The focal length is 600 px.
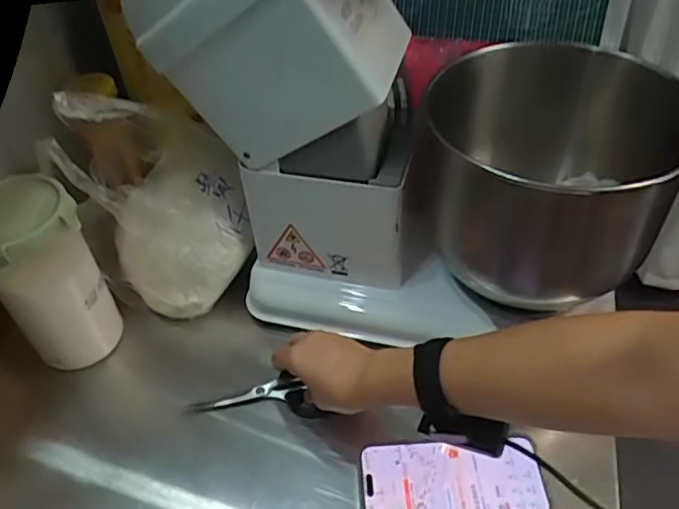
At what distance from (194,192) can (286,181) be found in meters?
0.118

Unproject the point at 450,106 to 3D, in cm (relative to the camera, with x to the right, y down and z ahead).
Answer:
(12.4, -16.6, 66.9)

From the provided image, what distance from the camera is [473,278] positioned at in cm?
56.6

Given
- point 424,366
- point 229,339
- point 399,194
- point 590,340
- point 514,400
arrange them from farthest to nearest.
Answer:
point 229,339 → point 399,194 → point 424,366 → point 514,400 → point 590,340

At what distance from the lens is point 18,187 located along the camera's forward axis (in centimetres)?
54.0

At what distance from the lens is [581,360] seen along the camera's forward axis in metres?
0.375

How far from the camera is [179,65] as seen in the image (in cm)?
58.9

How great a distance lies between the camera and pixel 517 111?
62.2 cm

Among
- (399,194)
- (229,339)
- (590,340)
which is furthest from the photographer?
(229,339)

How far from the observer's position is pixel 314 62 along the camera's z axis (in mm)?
484

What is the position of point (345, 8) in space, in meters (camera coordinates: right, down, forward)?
(0.004, -0.200, 0.486)

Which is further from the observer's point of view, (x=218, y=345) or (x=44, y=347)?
(x=218, y=345)

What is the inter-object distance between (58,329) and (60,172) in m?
0.158

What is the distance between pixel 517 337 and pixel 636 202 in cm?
13.3

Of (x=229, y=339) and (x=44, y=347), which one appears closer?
(x=44, y=347)

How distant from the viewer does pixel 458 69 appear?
1.874ft

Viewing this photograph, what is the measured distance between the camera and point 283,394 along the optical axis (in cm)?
59.9

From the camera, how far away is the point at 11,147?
0.606m

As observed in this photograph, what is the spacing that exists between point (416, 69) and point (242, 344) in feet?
1.258

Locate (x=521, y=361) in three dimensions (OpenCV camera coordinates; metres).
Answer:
(0.124, 0.073, 0.408)

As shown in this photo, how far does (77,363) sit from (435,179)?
0.419 metres

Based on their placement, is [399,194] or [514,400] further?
[399,194]

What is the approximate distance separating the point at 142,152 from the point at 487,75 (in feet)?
1.136
